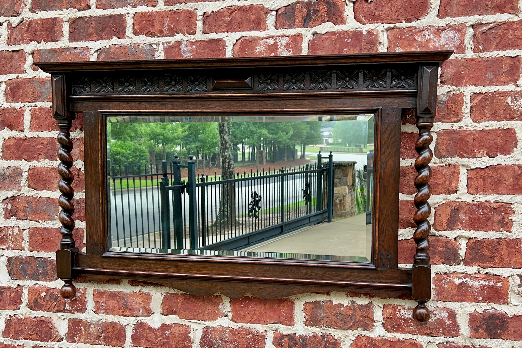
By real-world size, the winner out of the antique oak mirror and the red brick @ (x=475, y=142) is the antique oak mirror.
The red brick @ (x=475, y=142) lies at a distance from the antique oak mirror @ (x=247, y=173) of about 0.6 m.
